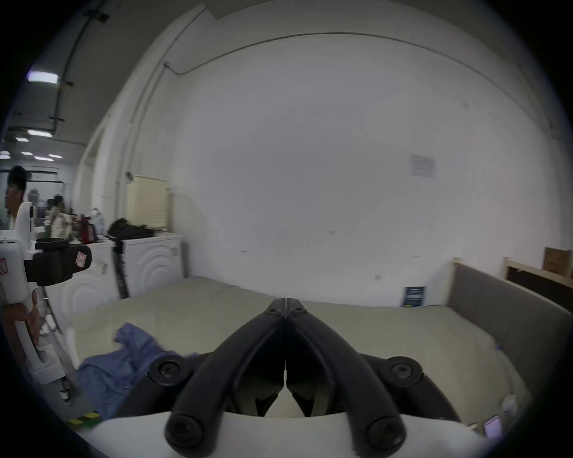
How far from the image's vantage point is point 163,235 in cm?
115.7

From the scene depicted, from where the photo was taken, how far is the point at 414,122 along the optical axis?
0.860 m

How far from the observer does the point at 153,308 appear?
0.672 m

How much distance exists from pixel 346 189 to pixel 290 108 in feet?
2.586

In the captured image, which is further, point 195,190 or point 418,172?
point 195,190

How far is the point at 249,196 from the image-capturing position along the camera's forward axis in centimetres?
124.1

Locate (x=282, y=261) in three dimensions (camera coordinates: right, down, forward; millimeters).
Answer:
(-32, 230, 1183)

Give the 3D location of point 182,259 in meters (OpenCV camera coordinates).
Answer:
(-1.047, 0.302, 1.482)

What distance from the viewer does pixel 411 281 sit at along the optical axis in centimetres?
92.9

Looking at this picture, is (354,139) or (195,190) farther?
(195,190)

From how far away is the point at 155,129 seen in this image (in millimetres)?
1574

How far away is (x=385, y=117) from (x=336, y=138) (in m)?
0.438

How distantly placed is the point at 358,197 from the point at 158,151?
229.3 centimetres

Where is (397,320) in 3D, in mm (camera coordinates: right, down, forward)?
(630, 520, 736)

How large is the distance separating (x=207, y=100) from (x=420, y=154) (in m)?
2.057

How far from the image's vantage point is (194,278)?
1234 millimetres

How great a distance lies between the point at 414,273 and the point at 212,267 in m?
1.580

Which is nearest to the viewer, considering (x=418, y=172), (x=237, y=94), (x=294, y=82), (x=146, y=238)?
(x=418, y=172)

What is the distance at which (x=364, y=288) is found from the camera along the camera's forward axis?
1.026 meters

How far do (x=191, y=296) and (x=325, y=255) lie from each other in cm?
91.9

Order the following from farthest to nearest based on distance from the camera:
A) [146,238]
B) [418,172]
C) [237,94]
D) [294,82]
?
[237,94] > [294,82] > [146,238] > [418,172]

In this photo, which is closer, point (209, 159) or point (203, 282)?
point (203, 282)

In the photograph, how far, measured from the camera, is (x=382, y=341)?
57.7cm
